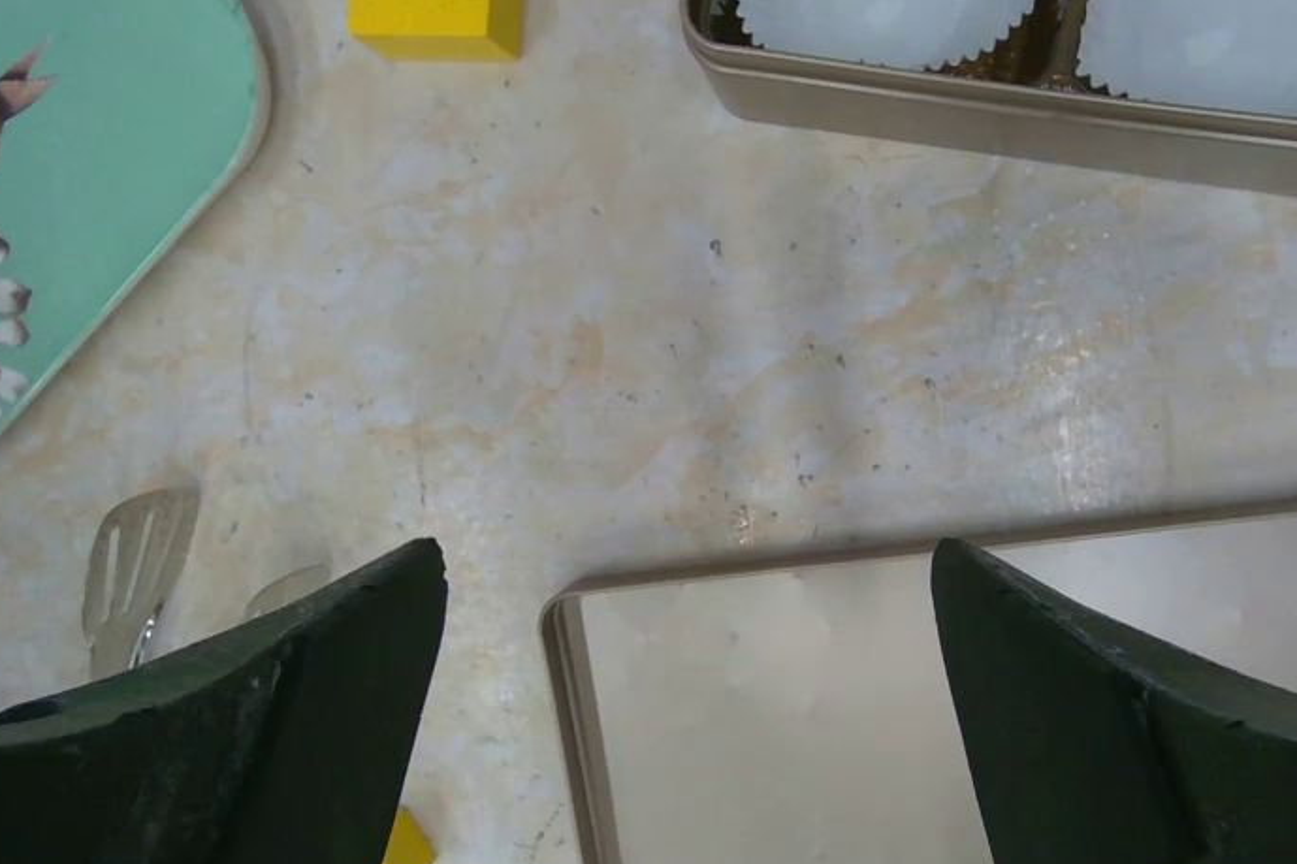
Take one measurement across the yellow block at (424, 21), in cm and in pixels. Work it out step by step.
Physical size ≈ 5.5 cm
Opposite edges: (349, 21), (522, 21)
Size in pixels = 522 - 349 = 173 px
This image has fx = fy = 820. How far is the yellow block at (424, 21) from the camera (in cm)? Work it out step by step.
Depth = focal length × physical size / size in pixels = 820 × 5.5 / 173 = 26.1 cm
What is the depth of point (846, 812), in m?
0.287
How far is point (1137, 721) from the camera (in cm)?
7.9
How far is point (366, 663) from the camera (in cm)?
11.1
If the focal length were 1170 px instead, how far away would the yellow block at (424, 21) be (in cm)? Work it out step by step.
Depth = focal length × physical size / size in pixels = 1170 × 5.5 / 173 = 37.2 cm
